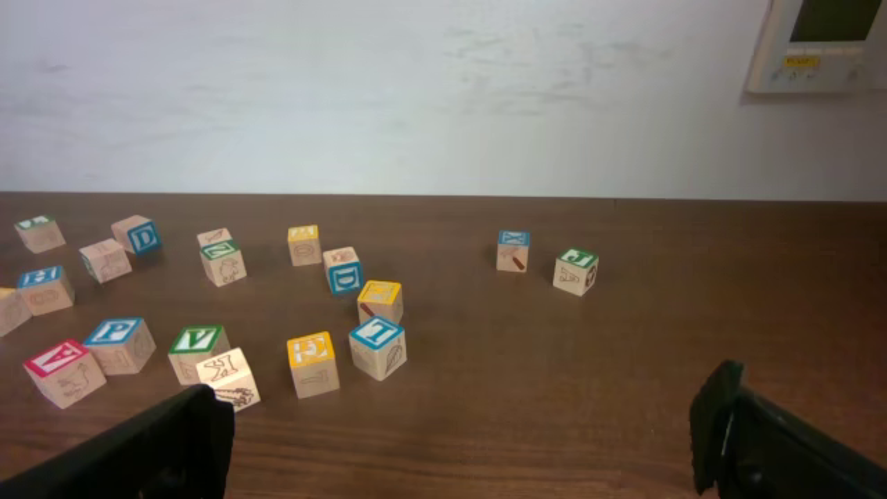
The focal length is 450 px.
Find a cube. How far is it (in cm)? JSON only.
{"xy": [377, 340], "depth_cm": 32.6}
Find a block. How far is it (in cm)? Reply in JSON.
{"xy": [63, 369], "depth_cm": 30.8}
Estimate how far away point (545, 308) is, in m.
0.409
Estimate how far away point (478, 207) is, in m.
0.609
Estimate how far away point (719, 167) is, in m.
0.598
